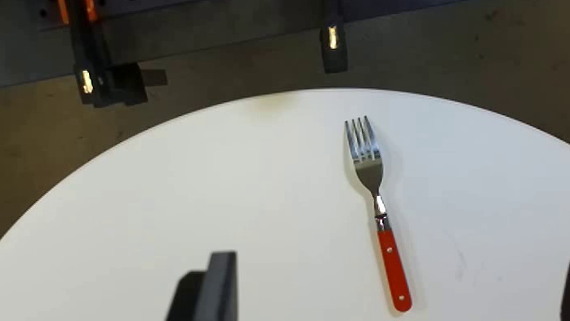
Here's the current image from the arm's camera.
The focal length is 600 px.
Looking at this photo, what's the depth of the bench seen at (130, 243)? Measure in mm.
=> 596 mm
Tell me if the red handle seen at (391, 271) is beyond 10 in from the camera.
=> yes
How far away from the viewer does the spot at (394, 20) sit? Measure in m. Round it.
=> 1.31 m
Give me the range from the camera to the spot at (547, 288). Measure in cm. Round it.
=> 58 cm
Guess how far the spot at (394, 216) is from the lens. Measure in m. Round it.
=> 0.58 m
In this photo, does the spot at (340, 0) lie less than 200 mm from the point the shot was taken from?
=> no
